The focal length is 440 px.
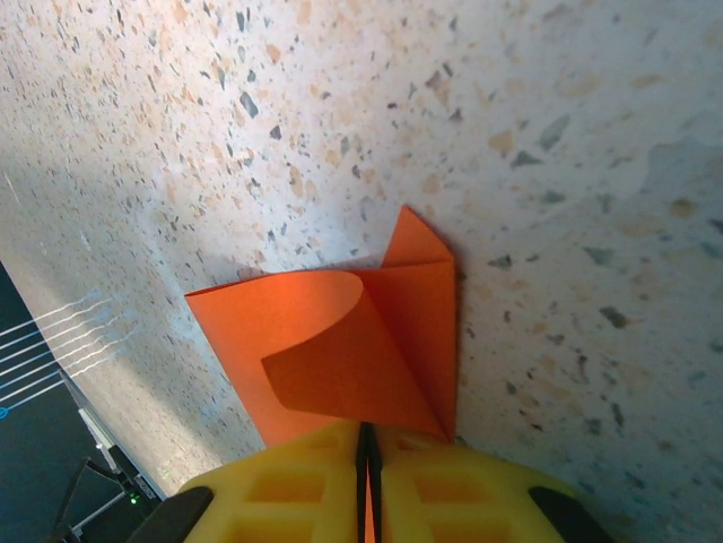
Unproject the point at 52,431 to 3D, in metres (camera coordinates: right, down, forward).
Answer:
(-0.494, 0.247, 0.696)

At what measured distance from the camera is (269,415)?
0.126 meters

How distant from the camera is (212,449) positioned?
20.5cm

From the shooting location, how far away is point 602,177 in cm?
4.3

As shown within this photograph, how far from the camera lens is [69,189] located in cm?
18.2

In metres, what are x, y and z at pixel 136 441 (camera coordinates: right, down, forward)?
(-0.203, 0.148, 0.392)

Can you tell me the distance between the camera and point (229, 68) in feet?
0.248

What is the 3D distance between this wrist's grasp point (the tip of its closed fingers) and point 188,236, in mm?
71

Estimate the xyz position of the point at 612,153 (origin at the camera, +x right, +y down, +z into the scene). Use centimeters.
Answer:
(2.4, -1.2, 4.2)

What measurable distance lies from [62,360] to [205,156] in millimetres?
581

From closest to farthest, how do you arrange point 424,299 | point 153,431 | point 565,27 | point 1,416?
point 565,27, point 424,299, point 153,431, point 1,416

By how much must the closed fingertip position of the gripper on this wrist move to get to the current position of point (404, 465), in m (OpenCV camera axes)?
(0.005, -0.005, -0.024)

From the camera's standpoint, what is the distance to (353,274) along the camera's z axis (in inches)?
2.90

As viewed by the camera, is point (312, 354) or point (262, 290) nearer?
point (312, 354)

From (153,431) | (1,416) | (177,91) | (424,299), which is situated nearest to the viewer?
(424,299)

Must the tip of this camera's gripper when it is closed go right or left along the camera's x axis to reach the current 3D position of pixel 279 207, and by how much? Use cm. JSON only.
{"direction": "left", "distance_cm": 1.7}

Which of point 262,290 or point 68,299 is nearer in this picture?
point 262,290

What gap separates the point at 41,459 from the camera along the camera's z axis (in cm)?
69.2

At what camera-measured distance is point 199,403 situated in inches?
7.27

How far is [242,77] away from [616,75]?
0.190 ft

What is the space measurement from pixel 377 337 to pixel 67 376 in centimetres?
73.1

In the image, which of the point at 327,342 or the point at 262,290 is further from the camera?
the point at 262,290

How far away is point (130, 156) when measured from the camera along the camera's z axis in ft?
0.402

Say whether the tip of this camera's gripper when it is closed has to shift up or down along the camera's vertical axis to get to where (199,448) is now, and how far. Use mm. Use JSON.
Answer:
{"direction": "down", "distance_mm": 53}

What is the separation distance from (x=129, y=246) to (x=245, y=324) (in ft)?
0.248

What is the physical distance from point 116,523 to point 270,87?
53.3 centimetres
